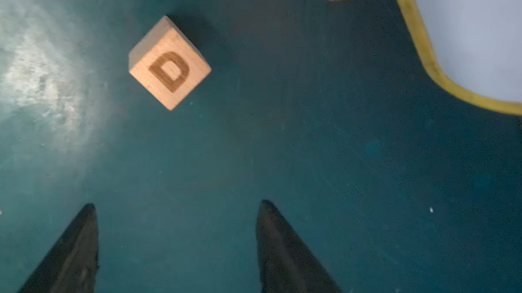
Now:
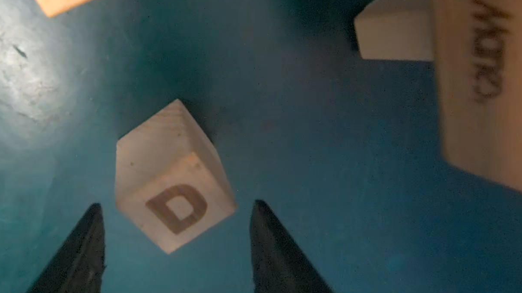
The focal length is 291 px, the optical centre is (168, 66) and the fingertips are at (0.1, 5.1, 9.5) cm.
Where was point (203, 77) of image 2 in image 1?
out of view
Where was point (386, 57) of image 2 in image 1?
out of view
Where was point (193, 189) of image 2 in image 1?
[177, 55]
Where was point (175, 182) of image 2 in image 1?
[164, 50]
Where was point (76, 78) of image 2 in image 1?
[96, 9]
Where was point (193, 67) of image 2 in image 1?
out of view
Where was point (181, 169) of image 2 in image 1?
[167, 41]
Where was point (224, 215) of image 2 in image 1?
[203, 75]
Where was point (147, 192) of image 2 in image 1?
[147, 59]
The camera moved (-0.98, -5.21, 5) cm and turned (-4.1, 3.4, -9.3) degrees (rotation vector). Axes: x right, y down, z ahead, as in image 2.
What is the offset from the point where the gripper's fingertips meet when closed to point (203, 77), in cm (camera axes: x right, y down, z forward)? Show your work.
Match in image 1: out of view, so can't triangulate
Depth by eye ≈ 11.4 cm
Right of the camera = (x − centre x) × depth ÷ focal length = (203 − 168) × 11.4 ÷ 291 = 1.4 cm
Down from the camera = (y − centre y) × depth ÷ focal length = (77 − 66) × 11.4 ÷ 291 = 0.4 cm
Offset = (right, down, depth) − fingertips = (1.4, 0.4, 11.4) − (0.1, 5.1, 9.5) = (1.3, -4.7, 1.9) cm
If I closed now, would that point be between the fingertips? no
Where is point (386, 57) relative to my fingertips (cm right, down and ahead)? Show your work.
Match in image 1: out of view, so can't triangulate
Depth by eye ≈ 10.8 cm
Right of the camera = (x − centre x) × depth ÷ focal length = (386 − 168) × 10.8 ÷ 291 = 8.1 cm
Down from the camera = (y − centre y) × depth ÷ focal length = (57 − 66) × 10.8 ÷ 291 = -0.3 cm
Offset = (right, down, depth) − fingertips = (8.1, -0.3, 10.8) − (0.1, 5.1, 9.5) = (8.0, -5.4, 1.3) cm
If I closed now, would that point be between the fingertips? no
